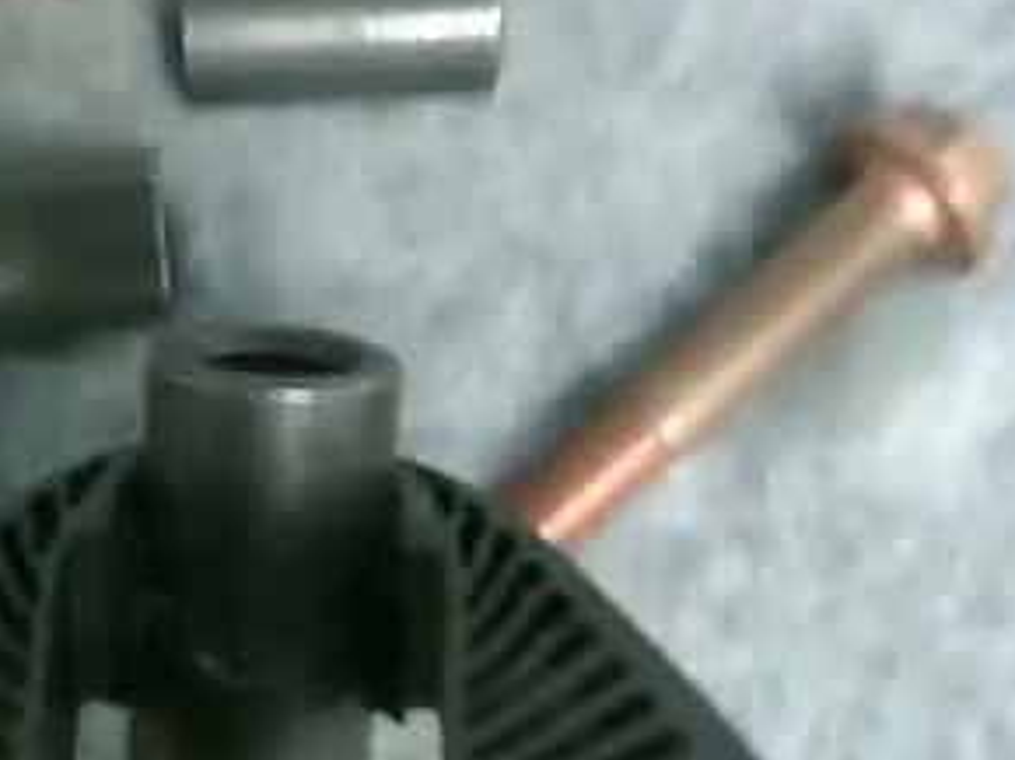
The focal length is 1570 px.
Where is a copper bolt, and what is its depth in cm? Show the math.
Pixel: (922, 194)
Opposite edges: (613, 513), (970, 133)
Apparent size = √((970 - 613)² + (513 - 133)²) = 521 px
Real size ≈ 5.3 cm
Distance = focal length · real size / apparent size = 1570 · 5.3 / 521 = 16.0 cm
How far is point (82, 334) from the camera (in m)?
0.16
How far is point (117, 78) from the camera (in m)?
0.17
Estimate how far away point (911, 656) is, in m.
0.16
